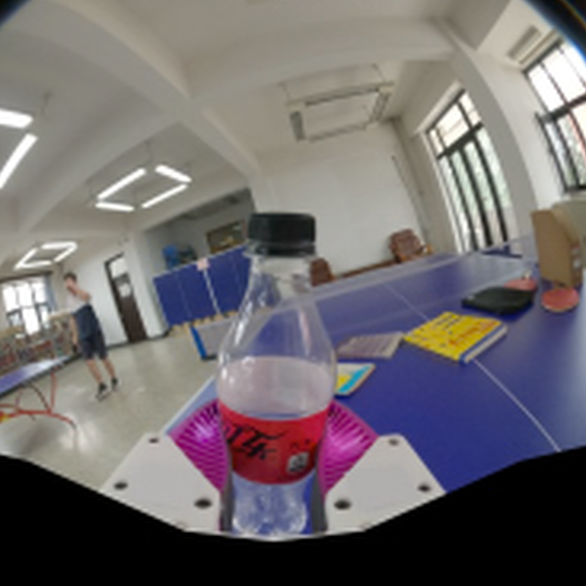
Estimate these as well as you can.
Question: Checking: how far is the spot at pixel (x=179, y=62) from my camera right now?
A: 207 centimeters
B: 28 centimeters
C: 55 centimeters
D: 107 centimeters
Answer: A

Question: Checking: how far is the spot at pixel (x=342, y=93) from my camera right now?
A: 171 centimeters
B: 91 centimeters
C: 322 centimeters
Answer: C

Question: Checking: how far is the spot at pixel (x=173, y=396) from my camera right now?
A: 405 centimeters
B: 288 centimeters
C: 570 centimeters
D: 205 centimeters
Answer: B

